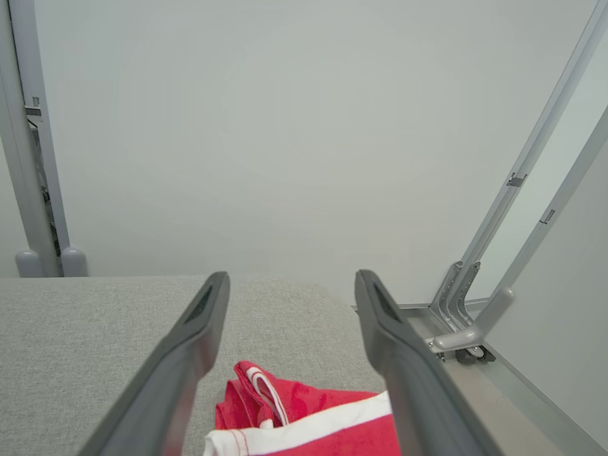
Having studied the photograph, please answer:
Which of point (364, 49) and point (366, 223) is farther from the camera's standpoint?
point (366, 223)

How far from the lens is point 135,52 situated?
420 mm

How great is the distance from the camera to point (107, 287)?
1.072 feet

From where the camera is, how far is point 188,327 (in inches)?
3.15

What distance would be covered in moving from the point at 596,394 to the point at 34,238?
1010mm

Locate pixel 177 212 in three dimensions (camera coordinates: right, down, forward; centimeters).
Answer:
(-22.8, -2.7, 55.0)

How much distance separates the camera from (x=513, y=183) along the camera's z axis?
0.750 m

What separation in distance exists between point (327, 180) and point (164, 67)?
33.2 centimetres

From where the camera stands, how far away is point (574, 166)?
62.4cm

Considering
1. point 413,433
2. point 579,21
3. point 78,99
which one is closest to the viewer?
point 413,433

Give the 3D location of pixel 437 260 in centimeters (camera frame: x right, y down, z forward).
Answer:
(34.3, 8.4, 82.0)

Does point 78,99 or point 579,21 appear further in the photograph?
point 579,21

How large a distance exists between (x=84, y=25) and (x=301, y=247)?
0.508 metres

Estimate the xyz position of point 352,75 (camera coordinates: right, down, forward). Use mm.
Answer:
(81, -257, 527)

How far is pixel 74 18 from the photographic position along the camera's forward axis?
0.380 m

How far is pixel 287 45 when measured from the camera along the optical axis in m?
0.475

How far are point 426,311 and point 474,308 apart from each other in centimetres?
13.0

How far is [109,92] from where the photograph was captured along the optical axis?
43.3 cm

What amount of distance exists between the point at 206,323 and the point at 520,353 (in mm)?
823

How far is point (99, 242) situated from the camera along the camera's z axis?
21.12 inches

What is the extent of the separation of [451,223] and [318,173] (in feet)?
1.251

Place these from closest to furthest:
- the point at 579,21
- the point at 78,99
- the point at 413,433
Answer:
the point at 413,433, the point at 78,99, the point at 579,21
